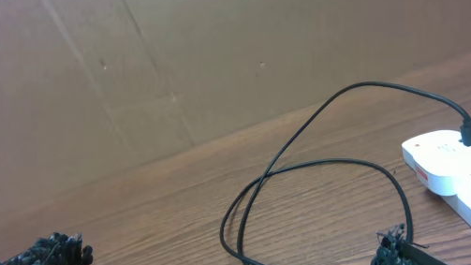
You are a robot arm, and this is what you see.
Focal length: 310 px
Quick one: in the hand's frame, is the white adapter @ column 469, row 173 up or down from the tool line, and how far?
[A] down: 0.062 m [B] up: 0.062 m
A
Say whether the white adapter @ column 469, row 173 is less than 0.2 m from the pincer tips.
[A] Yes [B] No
B
